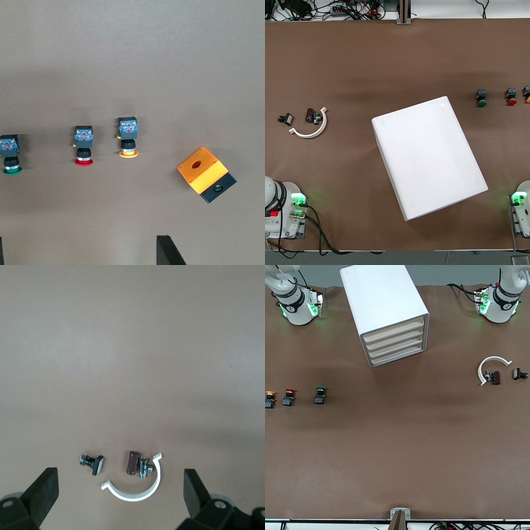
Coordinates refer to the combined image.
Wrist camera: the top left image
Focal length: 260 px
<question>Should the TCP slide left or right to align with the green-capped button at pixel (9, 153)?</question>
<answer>Left</answer>
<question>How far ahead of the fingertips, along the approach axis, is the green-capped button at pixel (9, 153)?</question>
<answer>35.0 cm</answer>
